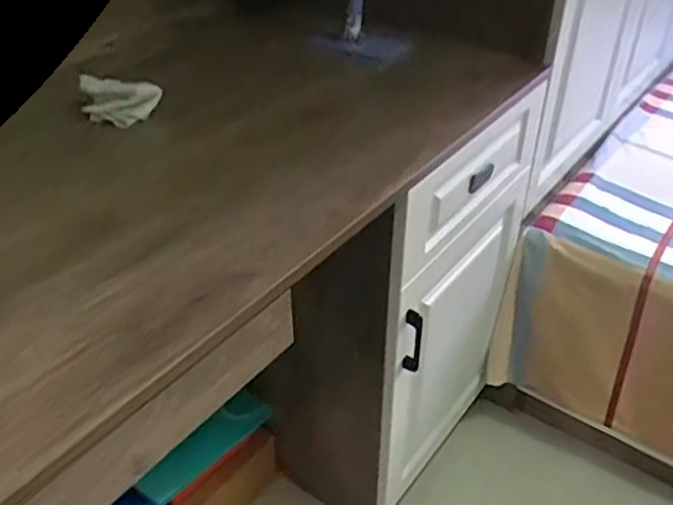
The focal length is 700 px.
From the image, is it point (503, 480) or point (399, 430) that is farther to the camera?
point (503, 480)

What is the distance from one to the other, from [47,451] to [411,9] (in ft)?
2.845

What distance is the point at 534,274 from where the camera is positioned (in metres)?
1.344

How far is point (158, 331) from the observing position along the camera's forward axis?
1.955 ft

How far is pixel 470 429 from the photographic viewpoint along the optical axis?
60.59 inches

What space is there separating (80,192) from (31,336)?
1.538ft

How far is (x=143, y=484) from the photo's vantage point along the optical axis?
1095 millimetres

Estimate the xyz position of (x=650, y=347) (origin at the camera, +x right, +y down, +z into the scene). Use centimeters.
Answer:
(55.6, 16.9, 124.0)

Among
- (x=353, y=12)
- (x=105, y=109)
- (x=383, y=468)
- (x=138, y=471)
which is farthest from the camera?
(x=383, y=468)

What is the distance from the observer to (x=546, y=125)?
46.75 inches

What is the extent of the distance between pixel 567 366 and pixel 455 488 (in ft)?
1.349

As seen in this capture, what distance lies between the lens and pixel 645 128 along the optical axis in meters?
1.466

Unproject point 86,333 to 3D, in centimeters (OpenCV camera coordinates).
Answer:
(-20.8, 6.7, 58.3)

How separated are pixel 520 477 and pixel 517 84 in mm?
894

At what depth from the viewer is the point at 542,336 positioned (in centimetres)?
138.9

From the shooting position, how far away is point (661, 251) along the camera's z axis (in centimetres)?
123.1

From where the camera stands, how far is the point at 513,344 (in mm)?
1433

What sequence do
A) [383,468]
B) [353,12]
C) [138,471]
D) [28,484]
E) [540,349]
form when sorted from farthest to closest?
[540,349]
[383,468]
[353,12]
[138,471]
[28,484]

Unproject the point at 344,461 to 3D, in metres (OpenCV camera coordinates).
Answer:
(0.016, 0.410, 1.370)

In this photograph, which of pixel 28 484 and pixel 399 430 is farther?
pixel 399 430

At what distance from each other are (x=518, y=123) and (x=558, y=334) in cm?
46.2

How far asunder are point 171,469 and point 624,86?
1225 millimetres

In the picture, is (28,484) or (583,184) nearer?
(28,484)
